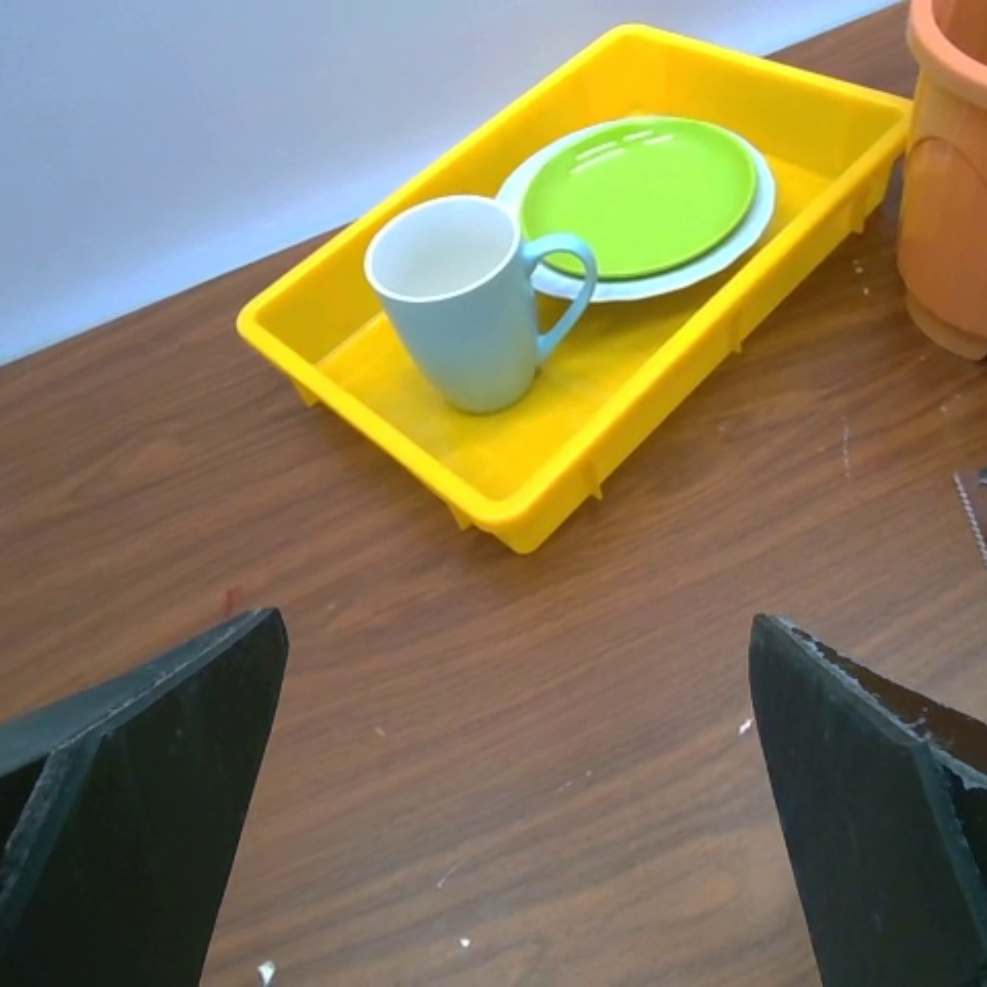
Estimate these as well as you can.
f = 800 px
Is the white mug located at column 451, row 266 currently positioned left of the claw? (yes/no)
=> yes
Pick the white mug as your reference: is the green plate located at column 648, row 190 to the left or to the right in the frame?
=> right
